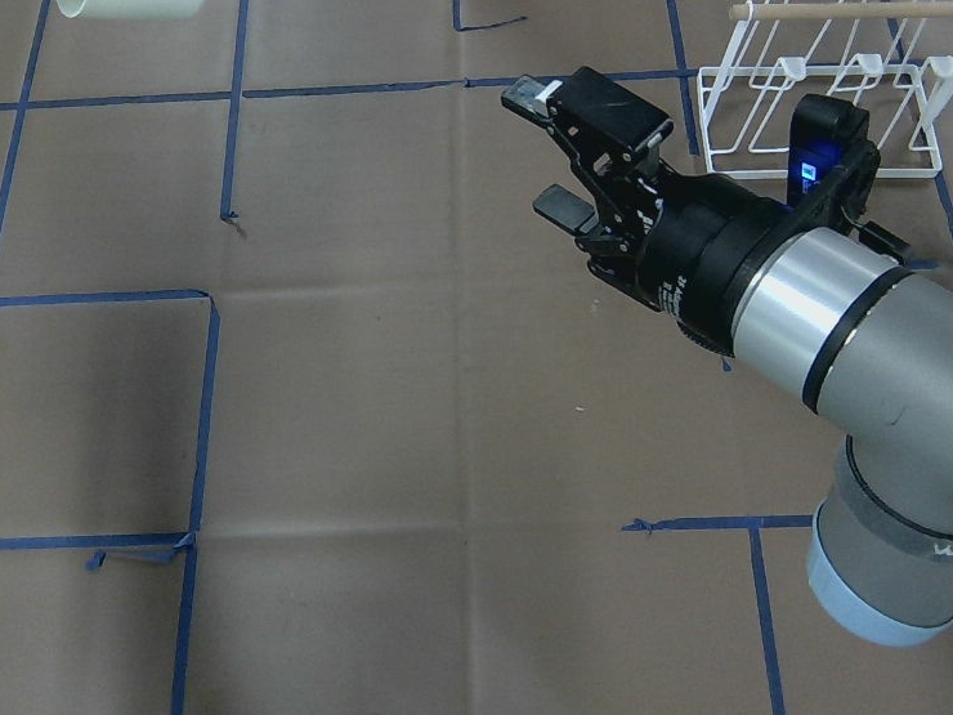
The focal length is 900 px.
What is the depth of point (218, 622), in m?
0.77
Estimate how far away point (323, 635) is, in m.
0.76
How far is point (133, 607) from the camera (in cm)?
77.3
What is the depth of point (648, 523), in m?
0.78
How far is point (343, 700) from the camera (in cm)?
73.8
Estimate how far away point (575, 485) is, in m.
0.80
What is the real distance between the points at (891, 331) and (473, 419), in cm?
49.6
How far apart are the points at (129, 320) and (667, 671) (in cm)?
59.0
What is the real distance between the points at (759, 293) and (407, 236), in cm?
53.9
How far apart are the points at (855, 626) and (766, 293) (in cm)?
19.0
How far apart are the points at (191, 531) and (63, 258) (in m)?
0.32
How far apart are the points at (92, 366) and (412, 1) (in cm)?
53.4
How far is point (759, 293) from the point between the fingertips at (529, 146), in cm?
18.2
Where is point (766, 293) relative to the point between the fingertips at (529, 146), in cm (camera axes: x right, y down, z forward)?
9.2, 8.8, -13.5
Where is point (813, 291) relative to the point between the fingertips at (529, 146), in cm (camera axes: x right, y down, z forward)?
10.8, 8.7, -14.6
